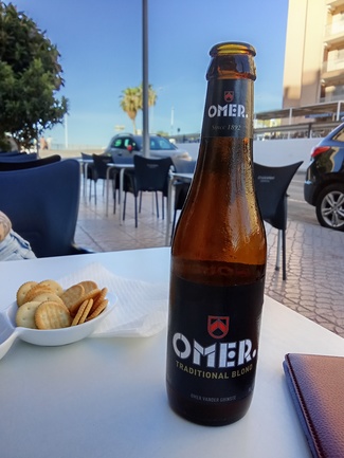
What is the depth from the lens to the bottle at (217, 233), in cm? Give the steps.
Edges: (231, 43), (212, 427)
Real size parallel to the image plane ≈ 24.8 cm
Size in pixels = √((231 − 212)² + (427 − 43)²) = 384 px
Focal length ≈ 370 px
Distance = focal length × real size ÷ size in pixels = 370 × 24.8 ÷ 384 = 23.9 cm
